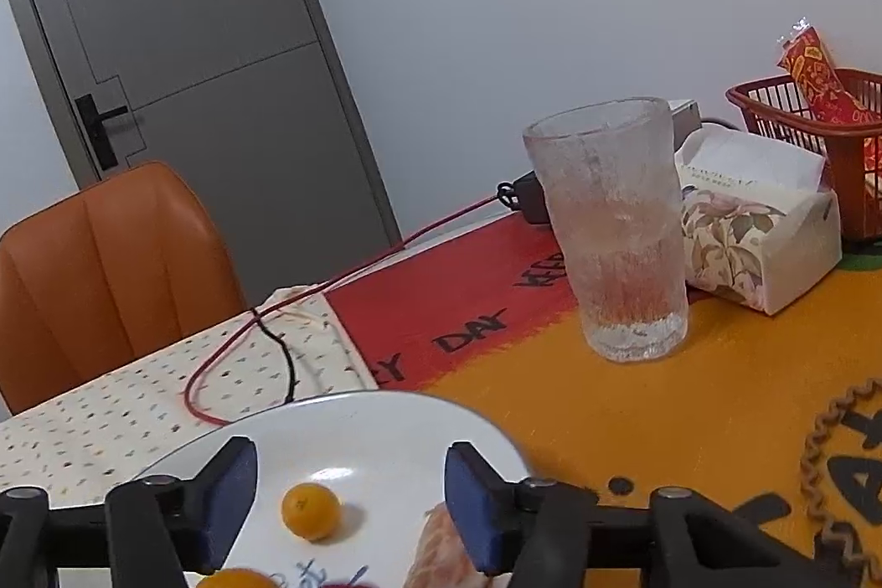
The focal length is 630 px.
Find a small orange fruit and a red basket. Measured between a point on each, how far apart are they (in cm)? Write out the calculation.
Small orange fruit: pixel (312, 511), depth ≈ 25.5 cm
Red basket: pixel (875, 145), depth ≈ 27.6 cm
Gap in the image plane ≈ 39.0 cm
Depth gap = 27.6 - 25.5 = 2.1 cm
Straight-line distance = sqrt(gap in the image plane^2 + depth gap^2) = sqrt(39.0^2 + 2.1^2) = 39.1 cm
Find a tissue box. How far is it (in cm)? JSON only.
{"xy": [758, 229], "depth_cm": 28.0}
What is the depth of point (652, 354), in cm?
30.2
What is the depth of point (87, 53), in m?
1.670
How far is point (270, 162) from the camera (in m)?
1.924
